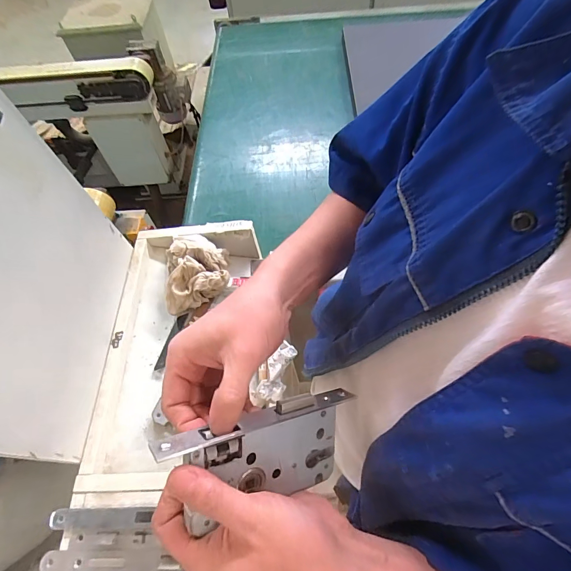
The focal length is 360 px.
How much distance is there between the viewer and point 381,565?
24.1cm

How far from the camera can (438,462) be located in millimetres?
216

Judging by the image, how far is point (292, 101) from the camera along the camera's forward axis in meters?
1.22

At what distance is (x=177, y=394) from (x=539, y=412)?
225mm

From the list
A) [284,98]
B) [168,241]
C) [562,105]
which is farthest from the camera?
[284,98]

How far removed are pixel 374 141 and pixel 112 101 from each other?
1.53 meters

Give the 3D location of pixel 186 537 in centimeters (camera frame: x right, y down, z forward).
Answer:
(-6.6, 17.0, 23.9)

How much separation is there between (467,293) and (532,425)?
0.244ft

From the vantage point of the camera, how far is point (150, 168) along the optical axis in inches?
71.44

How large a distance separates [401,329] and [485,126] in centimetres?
13.4

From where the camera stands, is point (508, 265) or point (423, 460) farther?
point (423, 460)

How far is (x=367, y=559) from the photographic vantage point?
241 mm

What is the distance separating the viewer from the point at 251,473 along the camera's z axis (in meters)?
0.26

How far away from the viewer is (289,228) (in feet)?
3.20

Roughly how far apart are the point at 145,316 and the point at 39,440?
0.738 ft

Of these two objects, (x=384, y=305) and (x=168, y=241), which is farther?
(x=168, y=241)

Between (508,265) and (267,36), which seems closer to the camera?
(508,265)

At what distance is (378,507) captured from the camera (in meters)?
0.31

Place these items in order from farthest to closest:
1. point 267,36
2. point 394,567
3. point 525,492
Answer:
1. point 267,36
2. point 394,567
3. point 525,492

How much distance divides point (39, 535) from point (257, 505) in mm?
1775

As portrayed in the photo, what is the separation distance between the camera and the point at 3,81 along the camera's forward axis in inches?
52.22

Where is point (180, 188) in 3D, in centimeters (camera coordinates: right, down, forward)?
(-69.6, -64.4, 234.9)

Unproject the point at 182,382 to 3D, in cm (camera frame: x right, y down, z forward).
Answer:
(-7.7, 7.3, 26.6)
